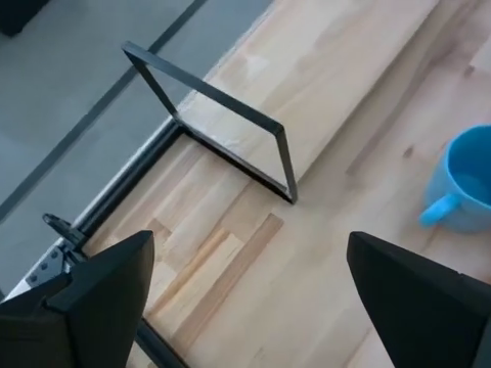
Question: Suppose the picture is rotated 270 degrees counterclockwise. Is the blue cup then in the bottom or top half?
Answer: Bottom.

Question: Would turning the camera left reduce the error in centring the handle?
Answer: No.

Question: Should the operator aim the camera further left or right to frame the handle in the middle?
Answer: Right.

